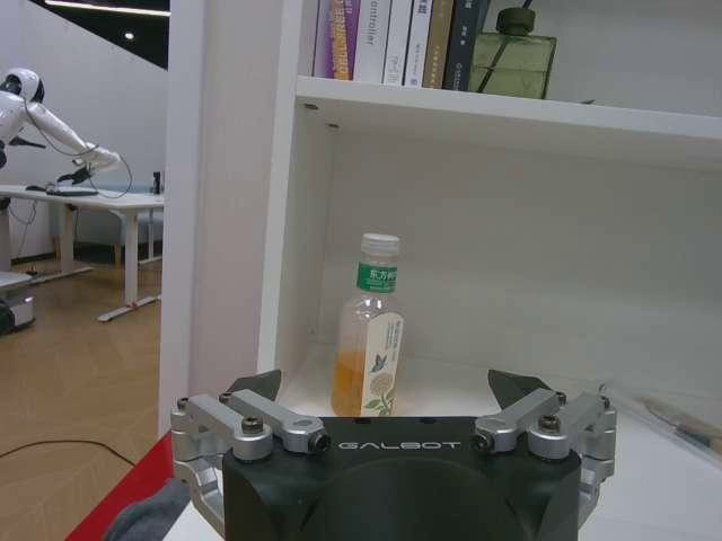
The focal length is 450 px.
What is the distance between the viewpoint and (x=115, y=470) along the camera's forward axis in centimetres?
145.6

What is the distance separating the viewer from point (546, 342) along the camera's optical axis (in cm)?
67.0

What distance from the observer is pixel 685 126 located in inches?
15.08

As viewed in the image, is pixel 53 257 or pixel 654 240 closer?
pixel 654 240

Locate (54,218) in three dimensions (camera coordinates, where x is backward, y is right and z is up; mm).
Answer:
(-4094, -2852, 537)

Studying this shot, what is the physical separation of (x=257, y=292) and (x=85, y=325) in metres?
2.443

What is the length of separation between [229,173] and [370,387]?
0.414 meters

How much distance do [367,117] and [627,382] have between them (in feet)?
1.808

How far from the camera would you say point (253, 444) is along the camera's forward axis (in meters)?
0.120

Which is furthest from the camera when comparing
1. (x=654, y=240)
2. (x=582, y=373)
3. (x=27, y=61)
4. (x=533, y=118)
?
(x=27, y=61)

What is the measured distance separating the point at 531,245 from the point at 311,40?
1.339 ft

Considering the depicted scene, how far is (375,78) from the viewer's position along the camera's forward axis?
45.6cm

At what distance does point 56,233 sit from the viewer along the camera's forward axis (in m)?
4.128

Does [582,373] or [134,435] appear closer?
[582,373]

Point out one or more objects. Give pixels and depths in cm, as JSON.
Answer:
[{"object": "drink bottle", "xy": [371, 339], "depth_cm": 45.1}]

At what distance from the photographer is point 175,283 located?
72.1cm

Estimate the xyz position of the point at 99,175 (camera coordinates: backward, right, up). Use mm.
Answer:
(-3155, -1873, 721)

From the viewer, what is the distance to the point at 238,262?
71.4cm
